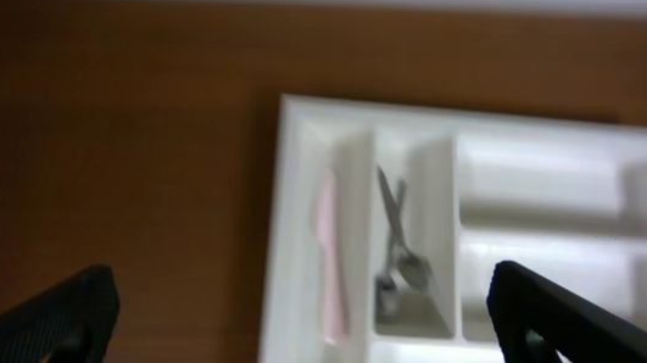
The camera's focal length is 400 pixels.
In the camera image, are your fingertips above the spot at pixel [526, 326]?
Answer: yes
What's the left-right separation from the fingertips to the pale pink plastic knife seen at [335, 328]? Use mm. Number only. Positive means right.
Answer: 29
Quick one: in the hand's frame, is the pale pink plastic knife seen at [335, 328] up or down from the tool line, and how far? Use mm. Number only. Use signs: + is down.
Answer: 268
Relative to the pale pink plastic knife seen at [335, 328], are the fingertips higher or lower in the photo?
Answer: higher
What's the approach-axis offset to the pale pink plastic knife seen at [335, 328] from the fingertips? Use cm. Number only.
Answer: 20.4
